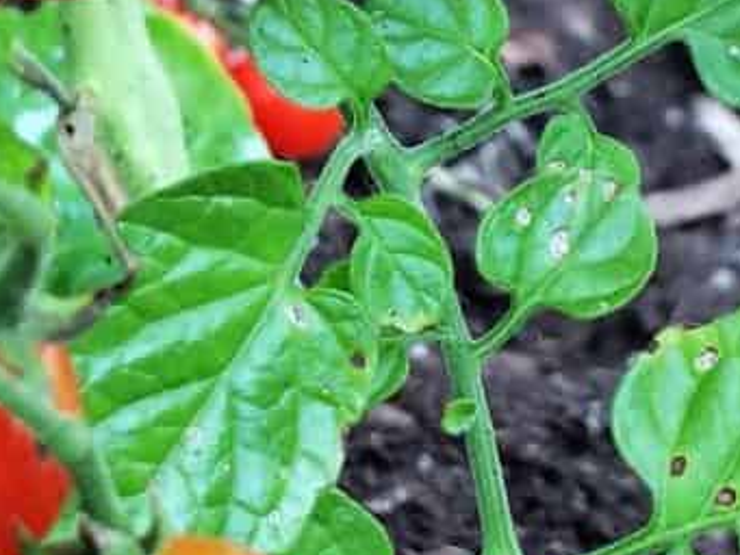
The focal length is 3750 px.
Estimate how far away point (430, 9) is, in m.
0.35
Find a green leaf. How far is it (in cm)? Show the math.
Position in the image: (222, 358)
Endpoints: (213, 172), (231, 536)
Size in pixels = sqrt((231 - 213)^2 + (536 - 172)^2) = 364 px
True size: about 3.2 cm
Distance = focal length * true size / size in pixels = 3750 * 3.2 / 364 = 33.0 cm
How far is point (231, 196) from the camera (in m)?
0.34
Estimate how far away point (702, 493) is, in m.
0.34
